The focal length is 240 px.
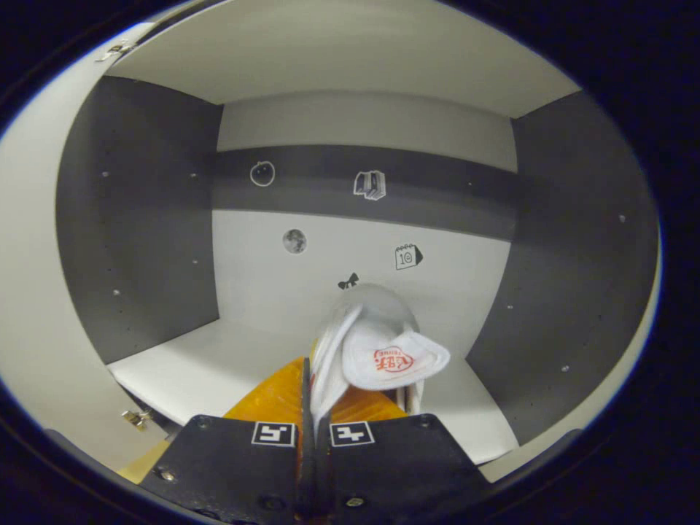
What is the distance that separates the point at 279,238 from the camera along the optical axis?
0.339 metres

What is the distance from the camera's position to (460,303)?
327mm

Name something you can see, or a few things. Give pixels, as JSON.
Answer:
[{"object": "white shoe", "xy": [378, 343]}]

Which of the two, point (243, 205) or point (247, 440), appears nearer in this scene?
point (247, 440)

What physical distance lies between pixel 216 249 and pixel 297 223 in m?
0.167

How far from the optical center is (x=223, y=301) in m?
0.392

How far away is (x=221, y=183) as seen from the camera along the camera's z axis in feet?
1.063

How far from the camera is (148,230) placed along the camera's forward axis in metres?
0.212

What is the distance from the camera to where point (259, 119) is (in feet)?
0.938

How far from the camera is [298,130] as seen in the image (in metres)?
0.287

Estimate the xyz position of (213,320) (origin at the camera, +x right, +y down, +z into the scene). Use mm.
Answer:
(-262, 129, 382)

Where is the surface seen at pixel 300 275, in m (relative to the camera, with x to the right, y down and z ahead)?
(-0.076, 0.022, 0.352)

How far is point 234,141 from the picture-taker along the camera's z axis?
0.985 ft

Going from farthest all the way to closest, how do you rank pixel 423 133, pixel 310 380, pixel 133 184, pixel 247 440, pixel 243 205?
pixel 243 205 > pixel 423 133 > pixel 133 184 > pixel 310 380 > pixel 247 440

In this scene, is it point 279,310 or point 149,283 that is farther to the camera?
point 279,310

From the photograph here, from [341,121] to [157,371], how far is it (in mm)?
457

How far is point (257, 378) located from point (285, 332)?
14.8 cm

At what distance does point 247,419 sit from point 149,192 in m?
0.306
